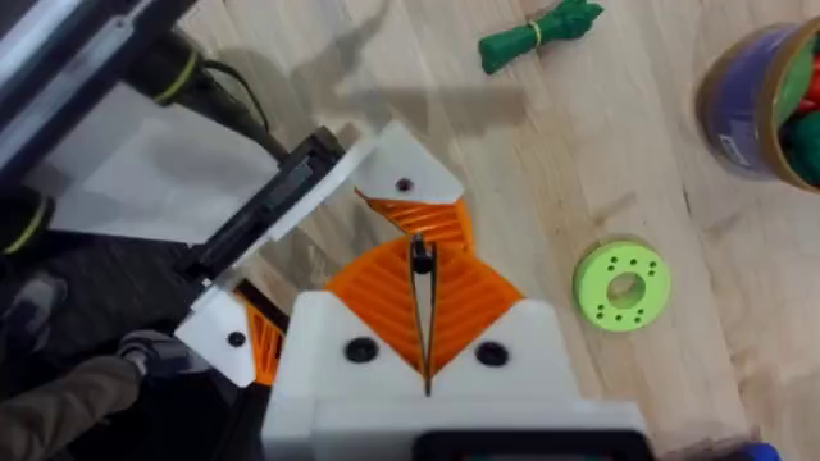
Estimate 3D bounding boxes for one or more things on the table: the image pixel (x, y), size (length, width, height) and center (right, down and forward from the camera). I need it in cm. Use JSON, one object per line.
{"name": "lime green disc", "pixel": [622, 286], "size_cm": [9.0, 8.6, 2.1], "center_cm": [20.0, 5.1, 44.9]}

